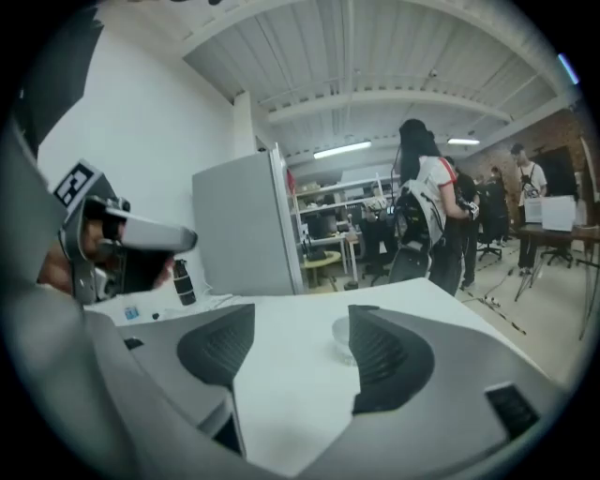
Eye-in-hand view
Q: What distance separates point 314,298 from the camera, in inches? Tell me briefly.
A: The depth of point 314,298 is 22.0 inches.
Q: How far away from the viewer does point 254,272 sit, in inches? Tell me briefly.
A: Point 254,272 lies at roughly 28.2 inches from the camera.
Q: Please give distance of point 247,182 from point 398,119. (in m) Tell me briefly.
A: In the real scene, point 247,182 and point 398,119 are separated by 3.394 metres, point to point.
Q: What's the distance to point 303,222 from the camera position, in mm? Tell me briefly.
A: Looking through the camera, point 303,222 is about 3493 millimetres away.
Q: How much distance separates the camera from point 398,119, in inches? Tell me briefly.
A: The camera is separated from point 398,119 by 80.0 inches.
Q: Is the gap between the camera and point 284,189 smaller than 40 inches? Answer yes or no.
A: yes
